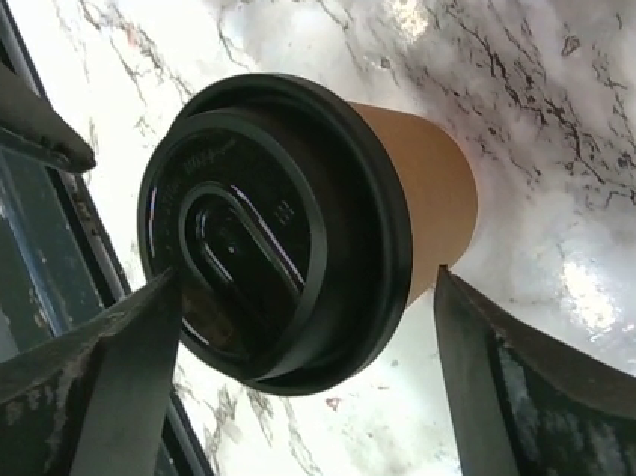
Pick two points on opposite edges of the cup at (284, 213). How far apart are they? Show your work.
True span ~ 7.7 cm
Opposite edges: (175, 122), (403, 313)
Apparent span = sqrt((403 - 175)**2 + (313 - 122)**2) = 297 px
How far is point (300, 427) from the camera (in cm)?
29.3
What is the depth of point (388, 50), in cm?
23.4
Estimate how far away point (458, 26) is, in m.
0.216
